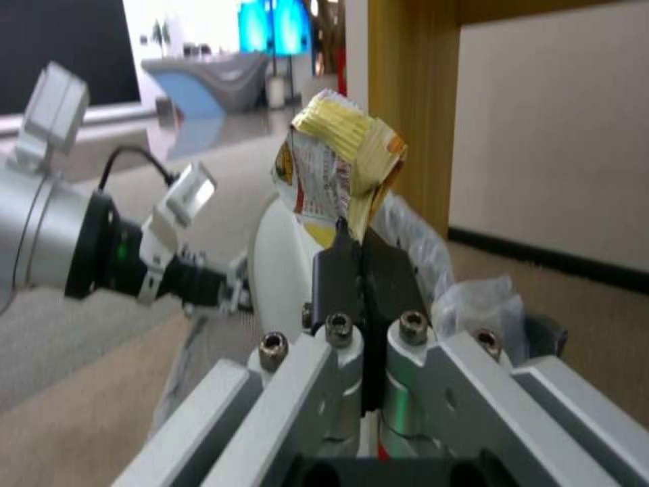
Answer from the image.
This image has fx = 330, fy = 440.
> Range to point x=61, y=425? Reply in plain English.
About 722 mm from the camera.
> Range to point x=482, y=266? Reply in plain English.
About 1144 mm from the camera.
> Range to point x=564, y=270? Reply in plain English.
About 1080 mm from the camera.
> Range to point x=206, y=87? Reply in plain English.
About 4832 mm from the camera.
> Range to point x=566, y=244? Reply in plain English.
About 1073 mm from the camera.
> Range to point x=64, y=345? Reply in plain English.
About 909 mm from the camera.
